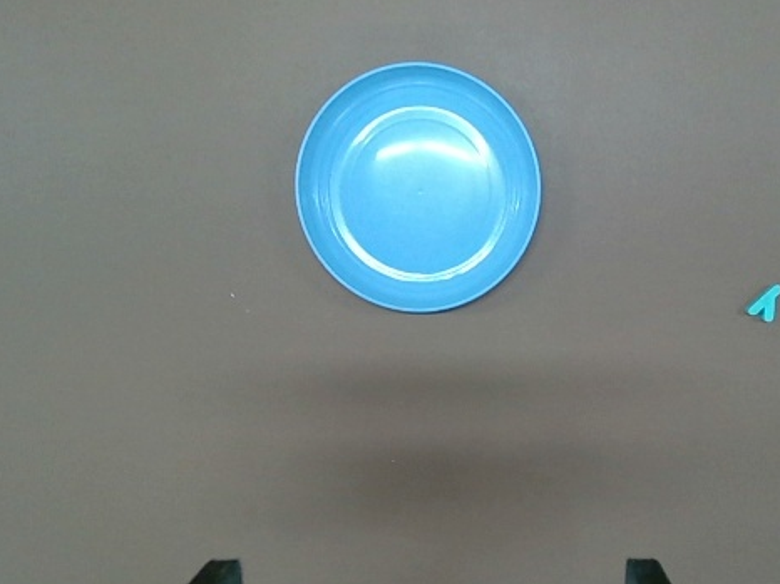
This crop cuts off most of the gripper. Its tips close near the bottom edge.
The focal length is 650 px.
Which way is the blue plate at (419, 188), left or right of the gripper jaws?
left
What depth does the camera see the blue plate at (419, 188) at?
about 53.7 centimetres
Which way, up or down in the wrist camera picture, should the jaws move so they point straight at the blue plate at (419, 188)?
up
